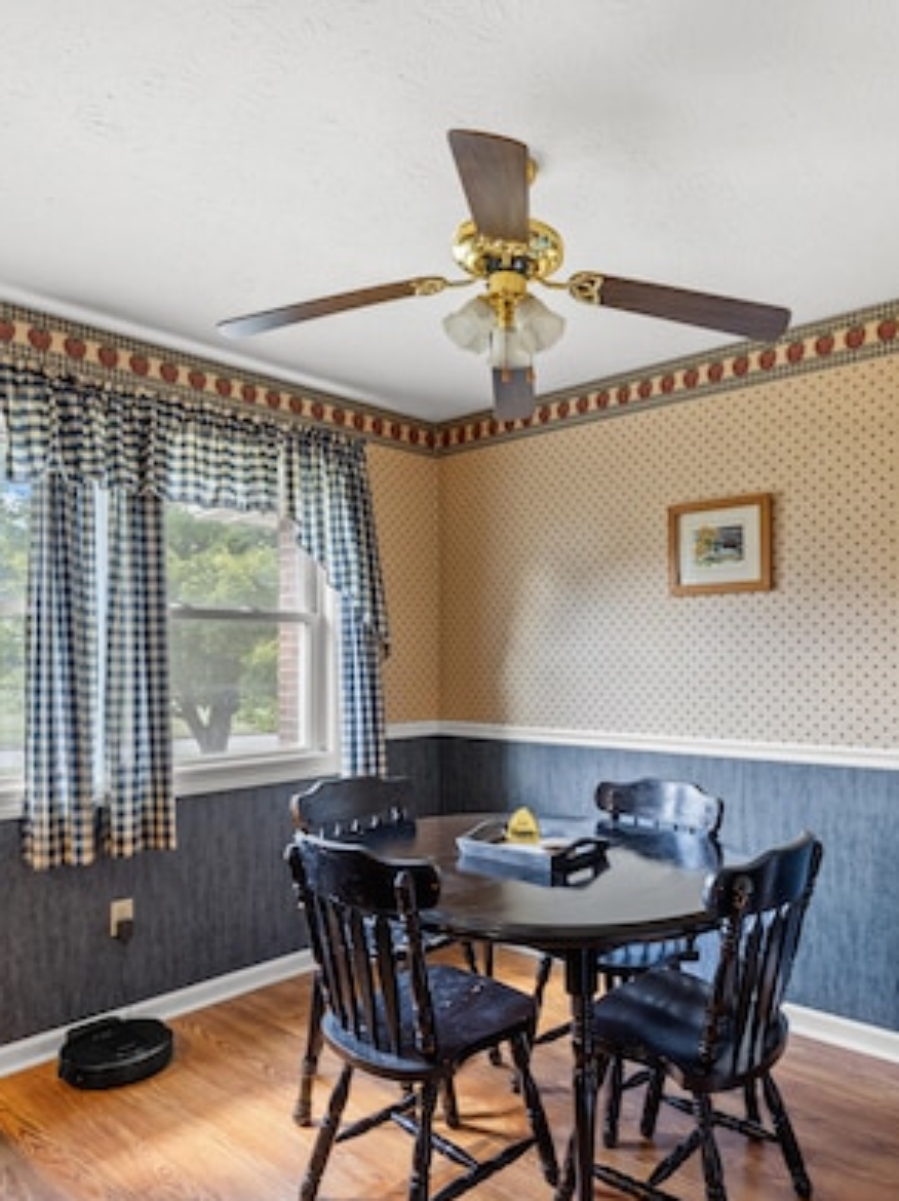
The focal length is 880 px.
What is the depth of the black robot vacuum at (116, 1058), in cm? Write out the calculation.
Edge pixels: (57, 1058), (175, 1047)
Real size ≈ 37.2 cm
Size in pixels = √((175 − 57)² + (1058 − 1047)²) = 119 px
Depth = focal length × real size ÷ size in pixels = 880 × 37.2 ÷ 119 = 275.1 cm
